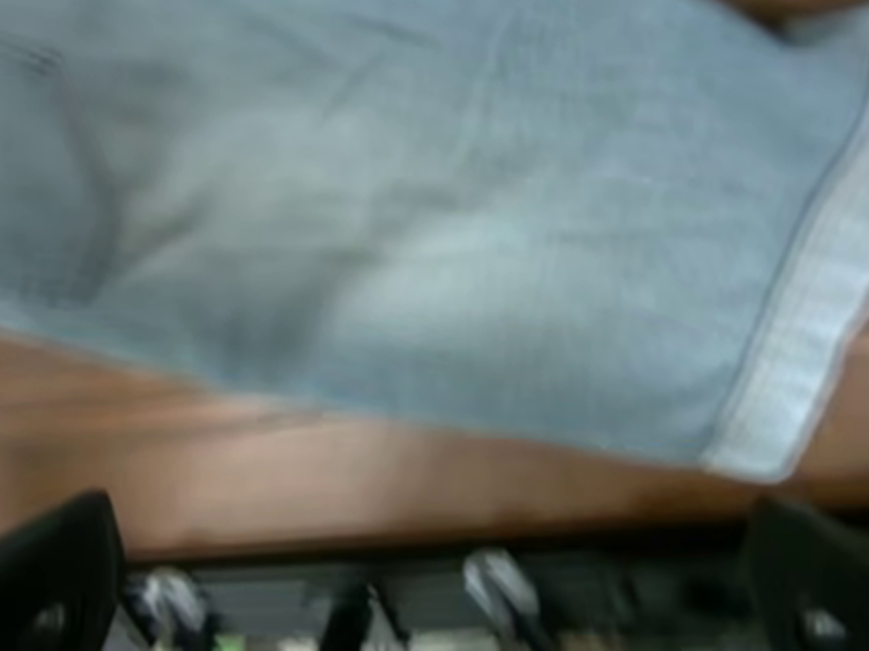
**Question:** Along the approach axis, how far is the denim located at (396, 168) ahead of the jaws? A rough figure will do.
**Answer:** around 8 inches

**Question:** Which way is the denim located at (396, 168) from the gripper, left or right?
**Answer:** left

